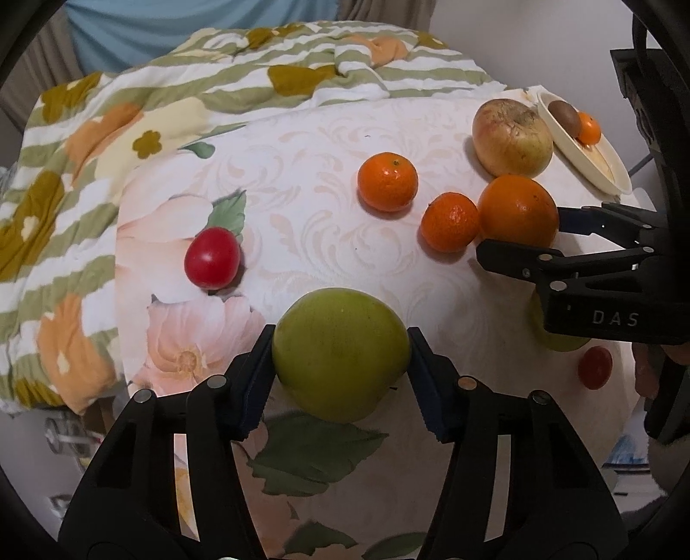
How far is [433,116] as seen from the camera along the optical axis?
21.8cm

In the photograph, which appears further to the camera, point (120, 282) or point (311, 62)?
point (311, 62)

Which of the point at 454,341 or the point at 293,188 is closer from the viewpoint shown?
the point at 454,341

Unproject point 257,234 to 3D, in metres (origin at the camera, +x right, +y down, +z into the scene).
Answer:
(-0.051, -0.017, 0.152)

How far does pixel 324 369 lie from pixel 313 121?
0.638 feet

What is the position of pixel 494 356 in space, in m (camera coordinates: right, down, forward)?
(0.089, 0.055, 0.133)

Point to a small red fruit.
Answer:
(595, 367)

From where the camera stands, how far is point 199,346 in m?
0.122

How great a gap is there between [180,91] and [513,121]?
0.724m

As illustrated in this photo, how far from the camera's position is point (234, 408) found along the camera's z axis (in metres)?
0.064

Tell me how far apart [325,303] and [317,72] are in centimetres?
61.9

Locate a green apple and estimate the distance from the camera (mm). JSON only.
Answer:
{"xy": [341, 353], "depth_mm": 83}

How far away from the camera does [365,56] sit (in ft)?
1.766

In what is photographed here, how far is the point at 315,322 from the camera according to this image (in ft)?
0.291

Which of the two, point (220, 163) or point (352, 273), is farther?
point (220, 163)

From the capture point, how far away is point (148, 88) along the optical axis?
0.425 meters

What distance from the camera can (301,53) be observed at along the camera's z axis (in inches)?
23.71

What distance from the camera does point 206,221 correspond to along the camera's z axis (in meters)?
0.153

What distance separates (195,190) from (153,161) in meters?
0.070
